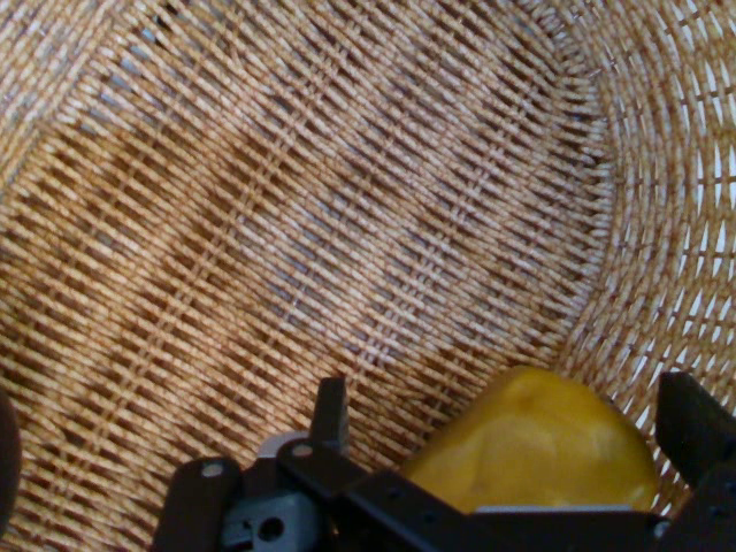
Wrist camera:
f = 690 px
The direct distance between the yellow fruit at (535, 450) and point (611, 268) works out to 0.084 m.
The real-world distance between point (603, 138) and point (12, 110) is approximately 0.184 m.
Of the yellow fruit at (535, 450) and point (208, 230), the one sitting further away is point (208, 230).
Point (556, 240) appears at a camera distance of 0.233 m.
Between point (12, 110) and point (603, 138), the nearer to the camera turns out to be point (12, 110).
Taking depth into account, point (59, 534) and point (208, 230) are 0.099 m apart.
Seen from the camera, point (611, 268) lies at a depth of 0.232 m.
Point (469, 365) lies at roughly 0.228 m from the camera.
